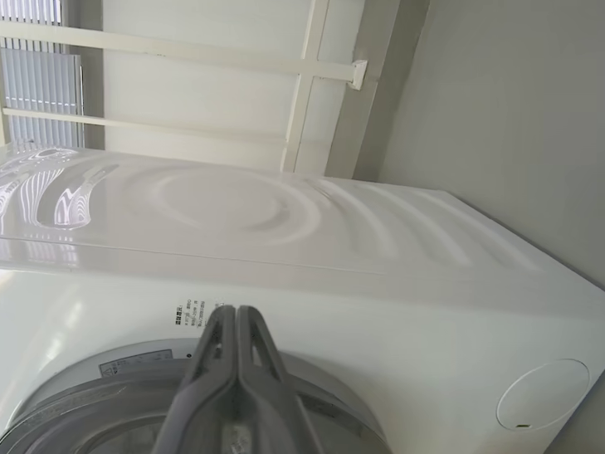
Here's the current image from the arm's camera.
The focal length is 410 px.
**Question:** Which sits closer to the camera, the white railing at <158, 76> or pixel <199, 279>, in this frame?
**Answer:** Pixel <199, 279>.

